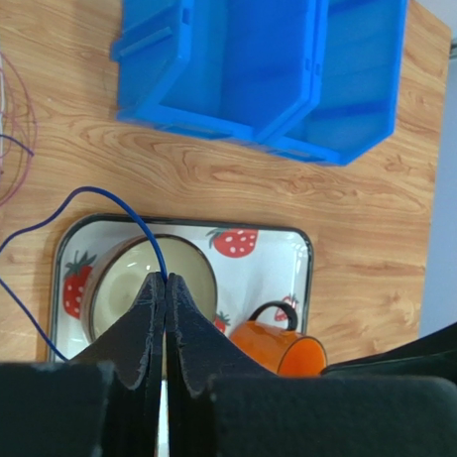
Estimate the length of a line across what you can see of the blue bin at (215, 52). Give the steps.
Real span ≈ 18.5 cm
Edge pixels: (120, 65), (320, 65)
Span in the image = 320 − 120 = 200 px
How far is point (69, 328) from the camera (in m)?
0.391
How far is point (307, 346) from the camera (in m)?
0.473
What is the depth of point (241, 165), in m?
0.505
